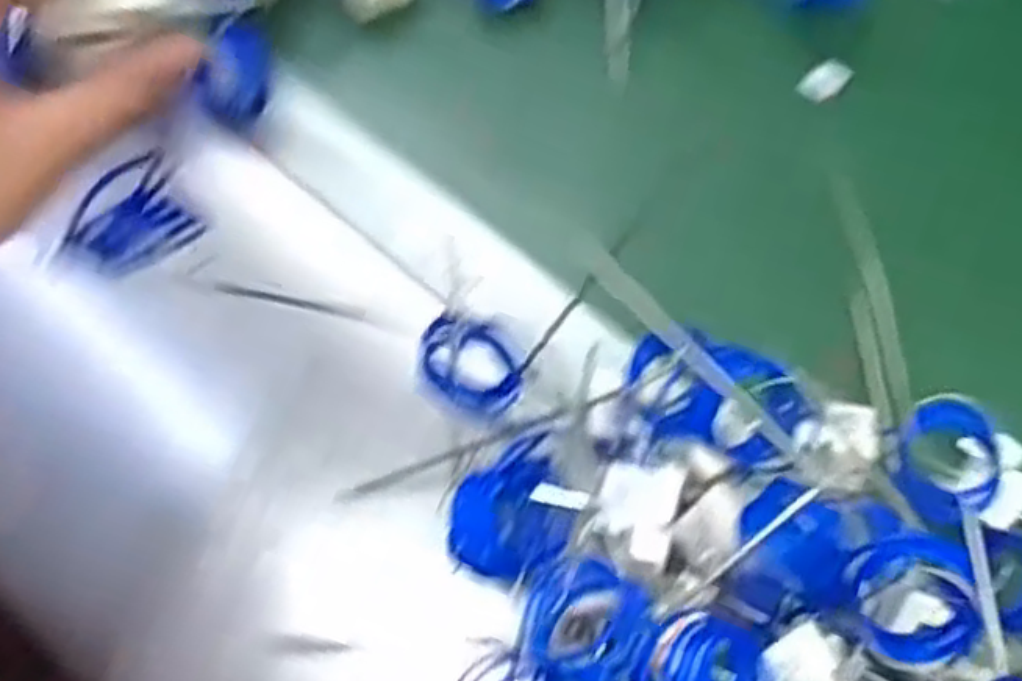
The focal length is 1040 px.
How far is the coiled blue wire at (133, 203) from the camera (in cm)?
38.0
